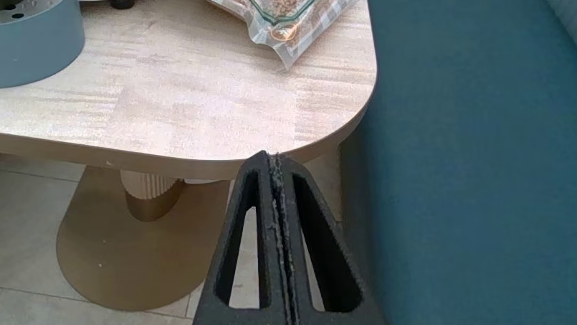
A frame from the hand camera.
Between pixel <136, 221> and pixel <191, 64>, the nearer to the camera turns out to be pixel <191, 64>.
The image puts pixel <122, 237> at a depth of 1.001 m.
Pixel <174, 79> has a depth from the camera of 0.340 m.
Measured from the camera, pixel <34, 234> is 0.975 m away.
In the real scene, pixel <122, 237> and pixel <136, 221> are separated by 0.053 m, point to point.
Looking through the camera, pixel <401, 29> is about 1.052 m away.
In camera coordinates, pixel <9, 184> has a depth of 1.058 m.
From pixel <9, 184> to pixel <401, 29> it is 0.987 m.
